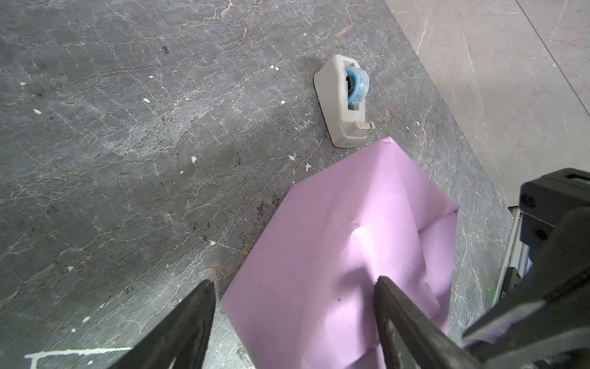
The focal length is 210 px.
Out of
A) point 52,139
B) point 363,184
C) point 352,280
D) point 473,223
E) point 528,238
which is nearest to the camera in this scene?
point 352,280

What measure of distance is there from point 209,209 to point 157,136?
81mm

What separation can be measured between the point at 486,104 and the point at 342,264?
2.222 feet

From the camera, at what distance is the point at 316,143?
0.935 feet

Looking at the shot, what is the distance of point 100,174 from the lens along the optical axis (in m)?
0.166

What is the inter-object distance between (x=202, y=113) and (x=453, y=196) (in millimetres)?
474

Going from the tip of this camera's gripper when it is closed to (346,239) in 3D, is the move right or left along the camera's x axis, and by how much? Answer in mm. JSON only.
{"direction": "right", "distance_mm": 25}

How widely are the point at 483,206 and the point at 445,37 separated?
41.3 centimetres

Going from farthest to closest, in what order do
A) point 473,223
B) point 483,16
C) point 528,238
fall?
point 483,16 → point 473,223 → point 528,238

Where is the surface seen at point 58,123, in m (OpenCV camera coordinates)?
(-0.188, -0.038, 0.164)

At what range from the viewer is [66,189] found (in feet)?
0.505

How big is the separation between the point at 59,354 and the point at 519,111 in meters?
0.817

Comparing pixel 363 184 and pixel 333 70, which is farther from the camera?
pixel 333 70

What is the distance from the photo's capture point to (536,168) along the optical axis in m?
0.506

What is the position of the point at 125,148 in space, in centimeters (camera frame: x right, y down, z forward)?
(-14.7, -2.1, 17.9)

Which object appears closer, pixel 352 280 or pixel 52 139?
pixel 352 280

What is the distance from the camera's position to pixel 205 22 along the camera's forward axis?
0.852 feet

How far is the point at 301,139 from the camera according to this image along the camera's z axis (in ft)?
0.903

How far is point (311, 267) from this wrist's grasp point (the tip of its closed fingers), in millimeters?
14

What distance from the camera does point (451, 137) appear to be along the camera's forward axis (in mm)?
496

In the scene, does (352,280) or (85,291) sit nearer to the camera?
(352,280)

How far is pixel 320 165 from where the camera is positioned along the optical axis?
278 millimetres

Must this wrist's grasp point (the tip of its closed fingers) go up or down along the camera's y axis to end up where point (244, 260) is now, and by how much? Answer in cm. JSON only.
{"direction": "down", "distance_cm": 2.6}

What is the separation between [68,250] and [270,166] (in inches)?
6.83

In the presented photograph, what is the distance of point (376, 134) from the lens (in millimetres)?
357

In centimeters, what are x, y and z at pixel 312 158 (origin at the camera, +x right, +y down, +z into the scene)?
(2.4, -2.1, 27.4)

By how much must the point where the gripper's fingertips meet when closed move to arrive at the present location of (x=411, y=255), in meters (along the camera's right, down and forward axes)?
(0.061, -0.012, 0.012)
